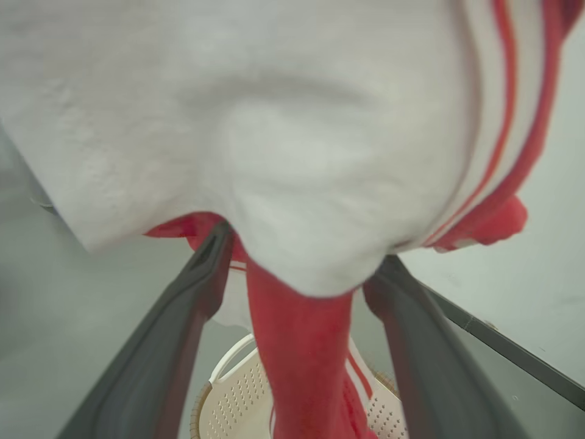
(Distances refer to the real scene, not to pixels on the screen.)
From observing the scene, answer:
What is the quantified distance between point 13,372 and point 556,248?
0.89 meters

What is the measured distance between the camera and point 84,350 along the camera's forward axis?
1.707ft

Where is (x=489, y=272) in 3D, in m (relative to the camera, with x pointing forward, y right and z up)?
(0.531, 0.340, -0.092)

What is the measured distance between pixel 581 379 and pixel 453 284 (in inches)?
8.82

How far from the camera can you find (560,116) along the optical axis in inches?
15.25

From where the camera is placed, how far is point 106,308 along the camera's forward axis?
594mm

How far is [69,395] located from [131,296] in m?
0.20

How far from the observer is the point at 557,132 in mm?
395

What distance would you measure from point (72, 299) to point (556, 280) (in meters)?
0.87

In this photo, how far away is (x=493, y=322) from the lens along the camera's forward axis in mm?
554

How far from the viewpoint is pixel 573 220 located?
1.355 ft

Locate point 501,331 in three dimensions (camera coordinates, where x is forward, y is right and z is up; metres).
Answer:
(0.547, 0.373, -0.200)

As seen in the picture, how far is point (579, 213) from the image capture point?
405 mm

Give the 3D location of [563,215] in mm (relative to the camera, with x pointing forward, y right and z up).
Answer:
(420, 372, 5)

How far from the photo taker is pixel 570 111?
1.243 feet

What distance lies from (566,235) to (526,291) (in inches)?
4.52

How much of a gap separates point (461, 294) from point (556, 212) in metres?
0.23

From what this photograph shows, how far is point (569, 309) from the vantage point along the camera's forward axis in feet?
1.47
